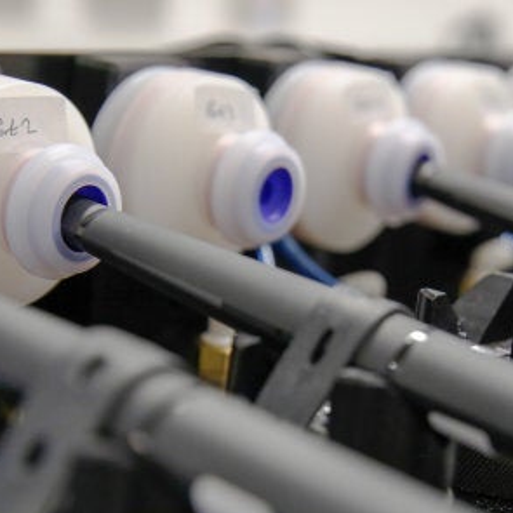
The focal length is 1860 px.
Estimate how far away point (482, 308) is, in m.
0.613
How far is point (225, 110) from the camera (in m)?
0.637
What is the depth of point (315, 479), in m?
0.420
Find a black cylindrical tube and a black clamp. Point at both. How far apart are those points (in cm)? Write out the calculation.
Black cylindrical tube: pixel (202, 440), depth ≈ 42.9 cm
Black clamp: pixel (322, 353), depth ≈ 50.3 cm
Gap in the image plane ≈ 3.7 cm
Depth gap = 50.3 - 42.9 = 7.4 cm
Straight-line distance = sqrt(gap in the image plane^2 + depth gap^2) = sqrt(3.7^2 + 7.4^2) = 8.3 cm
